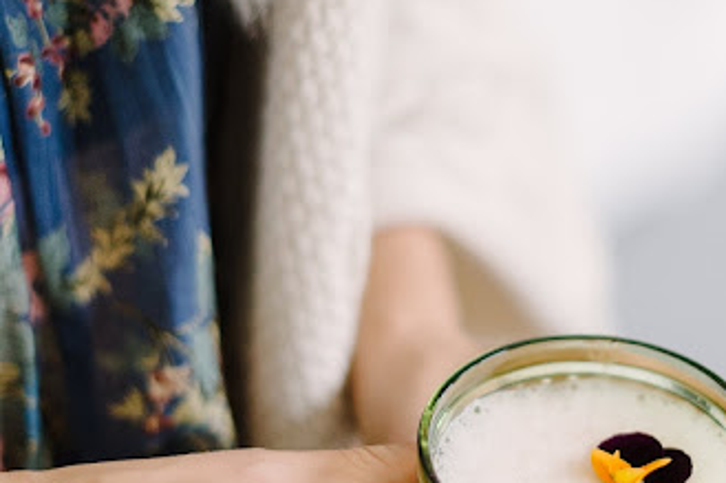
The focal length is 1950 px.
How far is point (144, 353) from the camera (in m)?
0.541
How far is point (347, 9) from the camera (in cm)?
53.1
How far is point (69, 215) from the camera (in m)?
0.521
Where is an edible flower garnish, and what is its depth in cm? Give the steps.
Position in the image: (638, 464)
Edges: (592, 459), (691, 470)
Apparent span = sqrt((691 - 592)^2 + (470 - 459)^2) = 100 px
Real span: about 2.4 cm
Depth = focal length * real span / apparent span = 1950 * 2.4 / 100 = 46.8 cm
